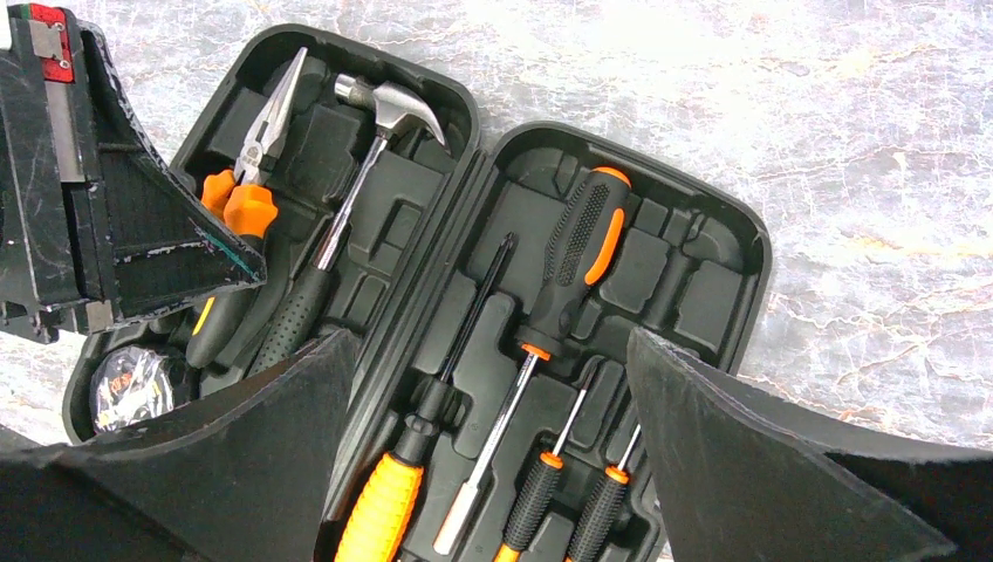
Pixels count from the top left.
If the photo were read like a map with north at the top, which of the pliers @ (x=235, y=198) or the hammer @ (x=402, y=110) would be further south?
the pliers
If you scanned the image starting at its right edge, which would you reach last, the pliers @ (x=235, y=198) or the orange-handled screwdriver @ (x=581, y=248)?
the pliers
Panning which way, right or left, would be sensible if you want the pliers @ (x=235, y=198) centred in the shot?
left
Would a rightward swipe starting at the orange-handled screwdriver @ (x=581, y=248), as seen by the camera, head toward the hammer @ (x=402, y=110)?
no
